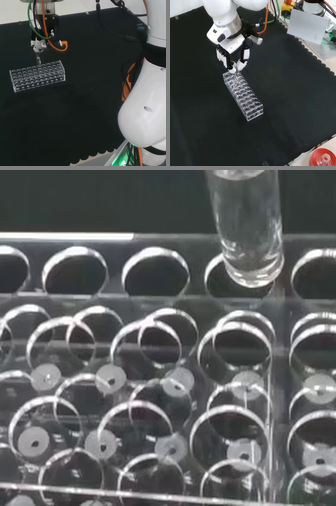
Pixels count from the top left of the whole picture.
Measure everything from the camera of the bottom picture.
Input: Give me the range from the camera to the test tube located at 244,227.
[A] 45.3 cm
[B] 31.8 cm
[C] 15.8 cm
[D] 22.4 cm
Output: D
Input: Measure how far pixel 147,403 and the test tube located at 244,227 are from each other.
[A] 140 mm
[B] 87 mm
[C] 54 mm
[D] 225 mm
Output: B
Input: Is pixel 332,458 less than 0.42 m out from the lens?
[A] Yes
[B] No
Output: A
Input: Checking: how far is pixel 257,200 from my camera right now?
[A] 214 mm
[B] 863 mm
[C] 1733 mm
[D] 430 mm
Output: A
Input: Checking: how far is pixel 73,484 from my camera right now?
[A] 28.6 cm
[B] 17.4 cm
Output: A
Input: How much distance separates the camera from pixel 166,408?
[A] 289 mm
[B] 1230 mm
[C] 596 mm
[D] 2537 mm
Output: A
